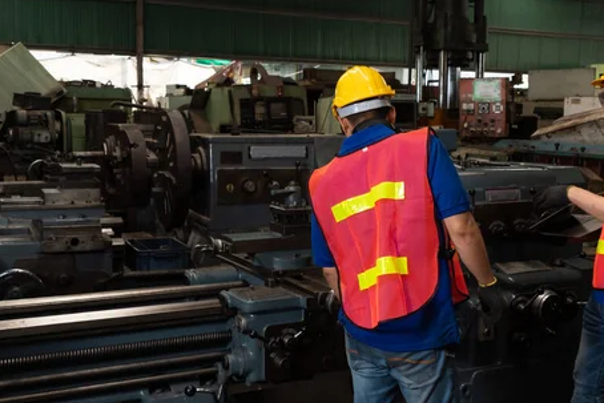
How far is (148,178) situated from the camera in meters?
2.77

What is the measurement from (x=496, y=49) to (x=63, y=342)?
8880mm

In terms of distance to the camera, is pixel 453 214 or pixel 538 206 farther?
pixel 538 206

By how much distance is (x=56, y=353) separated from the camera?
1.53 metres

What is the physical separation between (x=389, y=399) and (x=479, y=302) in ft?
1.69

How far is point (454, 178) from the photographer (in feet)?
4.23

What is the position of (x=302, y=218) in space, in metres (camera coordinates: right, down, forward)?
(0.00, 0.05, 2.07)

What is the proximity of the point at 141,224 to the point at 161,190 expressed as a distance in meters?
0.66

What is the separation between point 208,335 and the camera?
66.3 inches

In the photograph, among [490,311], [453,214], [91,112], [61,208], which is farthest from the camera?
[91,112]

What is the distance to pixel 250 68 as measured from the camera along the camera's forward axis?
6580mm

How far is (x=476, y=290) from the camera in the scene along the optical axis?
6.09ft

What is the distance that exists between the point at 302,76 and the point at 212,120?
1460 mm

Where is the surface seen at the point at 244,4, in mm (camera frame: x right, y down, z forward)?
(-640, -2185, 8184)

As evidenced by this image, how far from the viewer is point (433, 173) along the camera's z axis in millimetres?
1283

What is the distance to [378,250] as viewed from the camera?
4.25ft

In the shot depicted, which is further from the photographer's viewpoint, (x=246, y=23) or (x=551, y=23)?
(x=551, y=23)

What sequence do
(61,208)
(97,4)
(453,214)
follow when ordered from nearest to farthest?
(453,214), (61,208), (97,4)

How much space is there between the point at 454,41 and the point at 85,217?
169 inches

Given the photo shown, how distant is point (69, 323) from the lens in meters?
1.51

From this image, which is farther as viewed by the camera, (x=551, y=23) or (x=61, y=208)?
(x=551, y=23)

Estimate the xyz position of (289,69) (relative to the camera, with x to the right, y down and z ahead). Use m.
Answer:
(-0.15, -1.59, 8.86)

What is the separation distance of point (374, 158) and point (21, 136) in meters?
2.96
